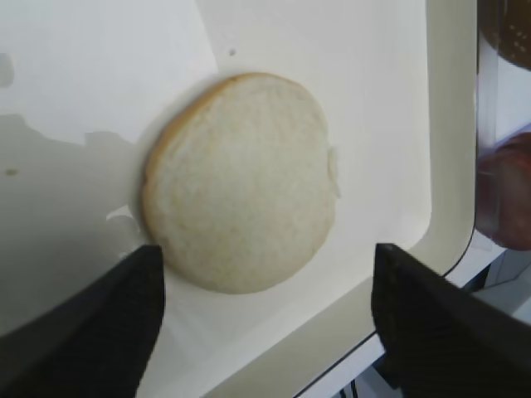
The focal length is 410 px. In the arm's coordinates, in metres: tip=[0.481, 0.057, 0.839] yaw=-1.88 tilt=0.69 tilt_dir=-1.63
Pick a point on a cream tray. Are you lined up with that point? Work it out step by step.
Cream tray: pixel (373, 99)
Where the gripper would land if it went straight down: (198, 235)
Error right in the image ~ 0.110 m
Error up in the image ~ 0.048 m
Image right, in the arm's axes = (cos(yaw), sin(yaw)) = (cos(-1.88), sin(-1.88)) = (-0.304, -0.953)
Image up, in the arm's axes = (-sin(yaw), cos(yaw)) = (0.953, -0.304)
Move = error right * image right + error up * image up = 0.110 * (-0.304, -0.953) + 0.048 * (0.953, -0.304) = (0.012, -0.119) m
Goal = tip + move = (0.481, 0.057) + (0.012, -0.119) = (0.493, -0.062) m
Distance to move = sqrt(0.012**2 + (-0.119)**2) = 0.120 m
Lined up (within 0.02 m)? 0.120 >= 0.02, so no
